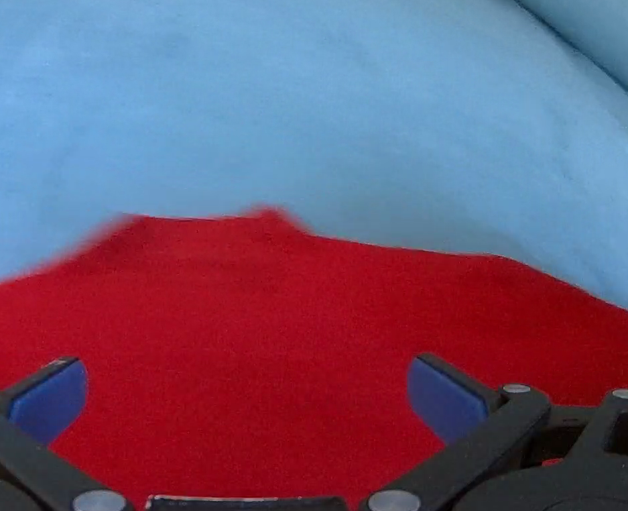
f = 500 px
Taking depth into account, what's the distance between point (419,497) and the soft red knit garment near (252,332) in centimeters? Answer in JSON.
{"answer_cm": 16.7}
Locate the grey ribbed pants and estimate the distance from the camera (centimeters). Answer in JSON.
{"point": null, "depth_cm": null}
